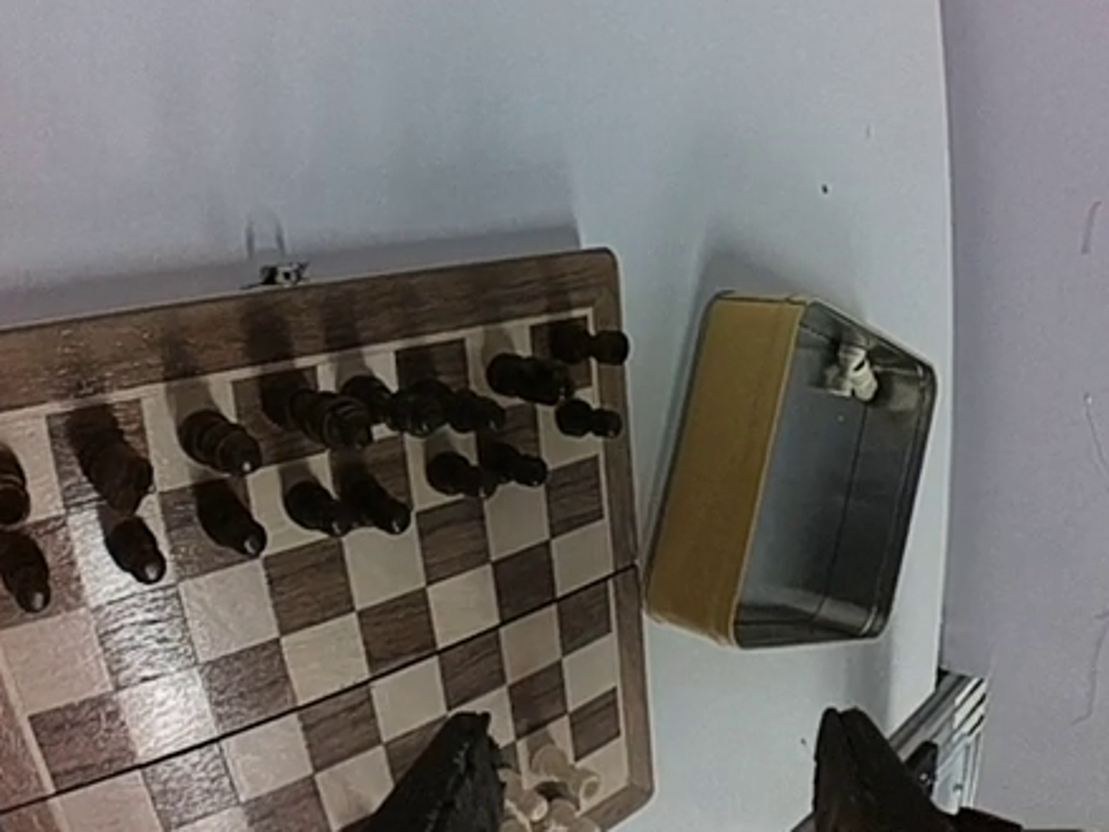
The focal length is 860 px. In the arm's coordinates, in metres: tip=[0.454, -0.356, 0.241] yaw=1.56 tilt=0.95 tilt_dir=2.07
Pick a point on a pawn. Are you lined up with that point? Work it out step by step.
Pawn: pixel (129, 540)
Going straight down, the gripper lands at: (119, 460)
Gap right in the picture ≈ -0.008 m
Gap up in the picture ≈ -0.018 m
Picture right, in the arm's axes = (cos(yaw), sin(yaw)) = (cos(1.56), sin(1.56)) = (0.011, 1.000)
Picture up, in the arm's axes = (-sin(yaw), cos(yaw)) = (-1.000, 0.011)
Move = gap right × picture right + gap up × picture up = -0.008 × (0.011, 1.000) + (-0.018) × (-1.000, 0.011) = (0.018, -0.008) m
Goal = tip + move = (0.454, -0.356) + (0.018, -0.008) = (0.472, -0.364) m
Distance to move = √(0.018² + (-0.008)²) = 0.01970 m
Lined up (within 0.02 m)? 0.01970 < 0.02, so yes
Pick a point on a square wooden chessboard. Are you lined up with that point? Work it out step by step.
Square wooden chessboard: pixel (187, 734)
Going straight down, the gripper lands at: (119, 460)
Gap right in the picture ≈ 0.004 m
Gap up in the picture ≈ -0.091 m
Picture right, in the arm's axes = (cos(yaw), sin(yaw)) = (cos(1.56), sin(1.56)) = (0.011, 1.000)
Picture up, in the arm's axes = (-sin(yaw), cos(yaw)) = (-1.000, 0.011)
Move = gap right × picture right + gap up × picture up = 0.004 × (0.011, 1.000) + (-0.091) × (-1.000, 0.011) = (0.091, 0.003) m
Goal = tip + move = (0.454, -0.356) + (0.091, 0.003) = (0.545, -0.353) m
Distance to move = √(0.091² + 0.003²) = 0.091 m
Lined up (within 0.02 m)? 0.091 ≥ 0.02, so no
